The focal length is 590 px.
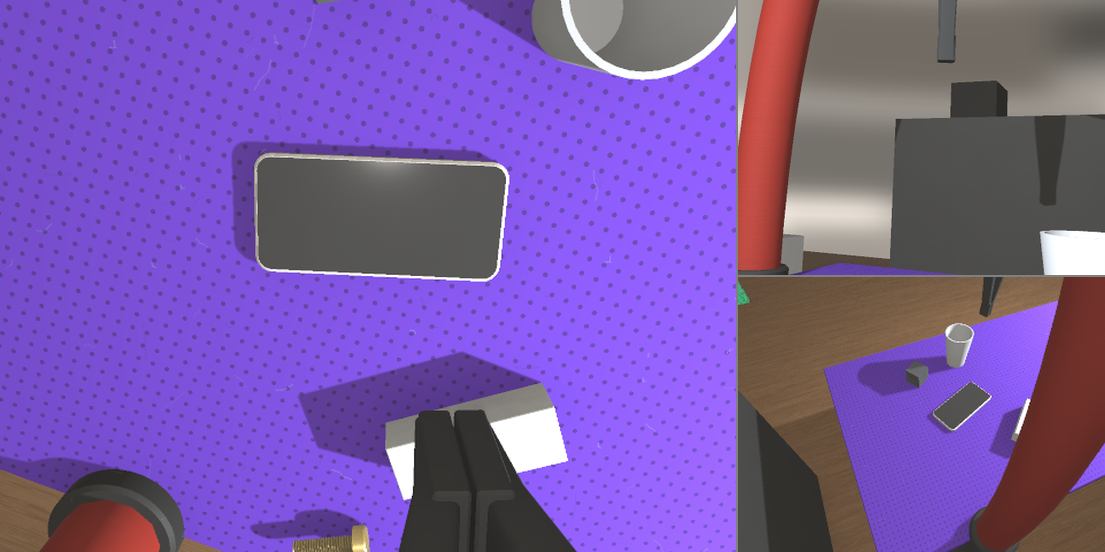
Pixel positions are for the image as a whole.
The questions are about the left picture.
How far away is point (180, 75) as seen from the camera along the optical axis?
0.34 m

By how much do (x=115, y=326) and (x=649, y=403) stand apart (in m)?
0.35

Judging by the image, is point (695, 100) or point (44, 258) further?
point (44, 258)

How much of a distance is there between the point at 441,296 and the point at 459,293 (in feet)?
0.04

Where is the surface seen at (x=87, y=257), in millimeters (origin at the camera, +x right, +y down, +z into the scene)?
(-175, -12, 369)

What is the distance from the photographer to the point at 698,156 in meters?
0.34

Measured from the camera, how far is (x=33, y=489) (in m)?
1.17

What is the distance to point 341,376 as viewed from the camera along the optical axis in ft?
1.27

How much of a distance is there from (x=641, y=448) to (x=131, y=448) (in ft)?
1.13

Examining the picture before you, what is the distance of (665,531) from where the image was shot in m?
0.41

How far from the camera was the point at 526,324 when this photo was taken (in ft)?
1.22

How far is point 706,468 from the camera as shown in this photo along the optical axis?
0.40m

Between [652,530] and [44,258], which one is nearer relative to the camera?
[44,258]

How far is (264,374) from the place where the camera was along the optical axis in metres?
0.39

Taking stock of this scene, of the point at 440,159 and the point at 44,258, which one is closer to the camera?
the point at 440,159

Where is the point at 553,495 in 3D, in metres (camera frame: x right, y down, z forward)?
(0.128, 0.151, 0.407)

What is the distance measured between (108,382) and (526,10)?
345 mm
